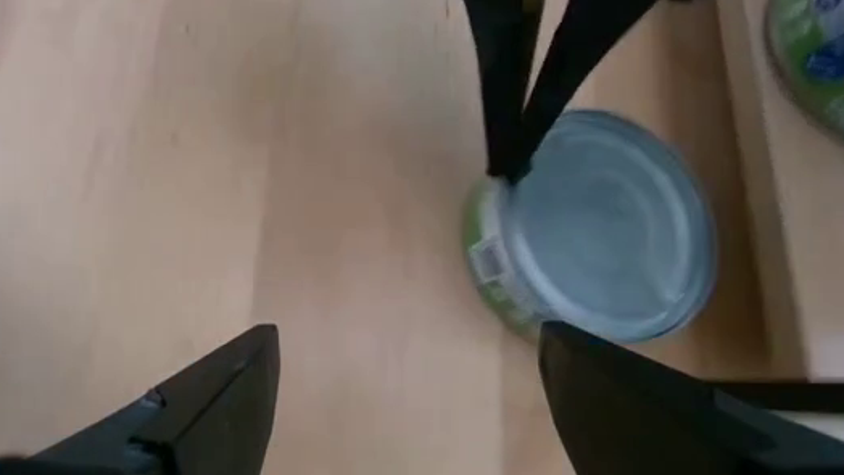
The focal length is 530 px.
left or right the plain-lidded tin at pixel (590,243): Right
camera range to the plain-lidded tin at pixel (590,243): 19.0 centimeters
